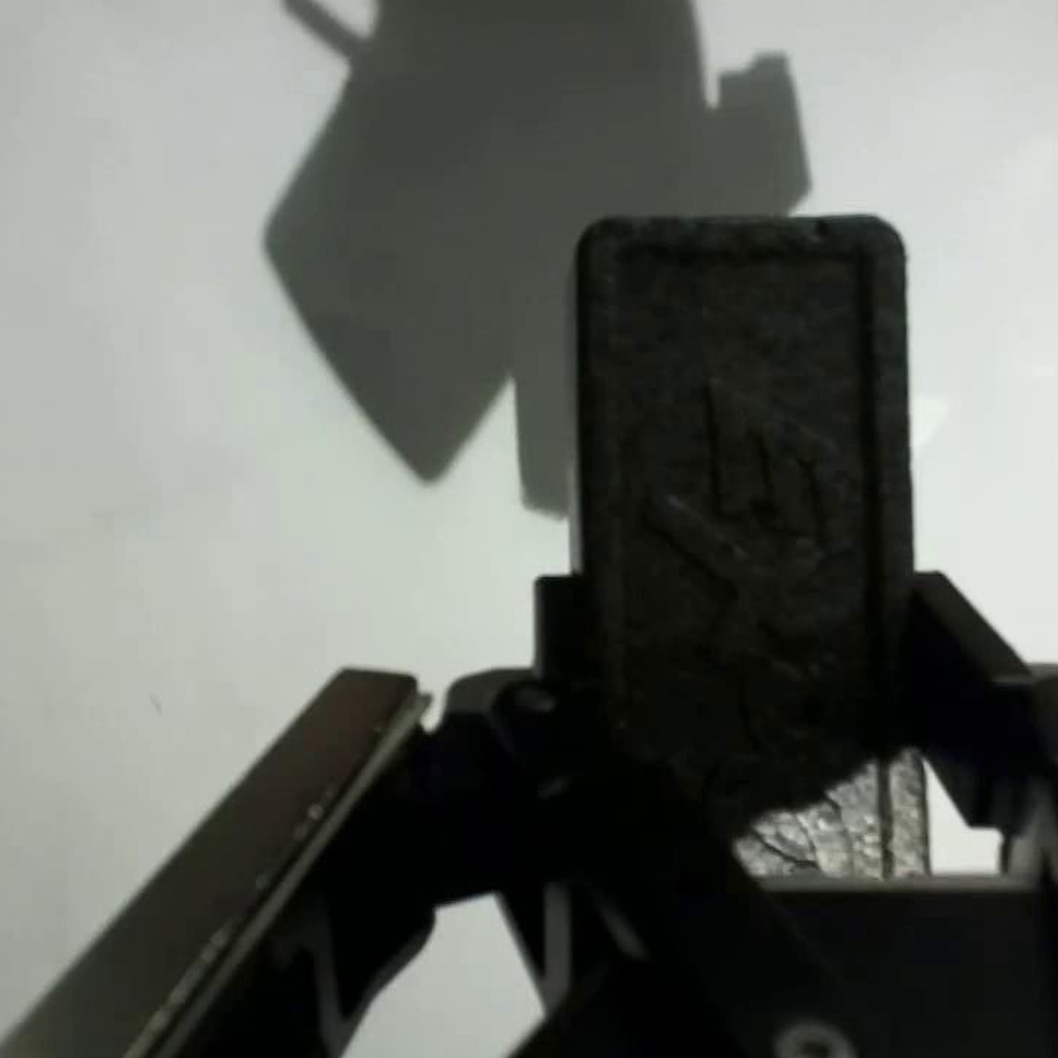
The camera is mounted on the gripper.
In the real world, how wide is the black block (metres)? 0.049
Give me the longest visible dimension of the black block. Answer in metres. 0.092
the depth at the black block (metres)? 0.160
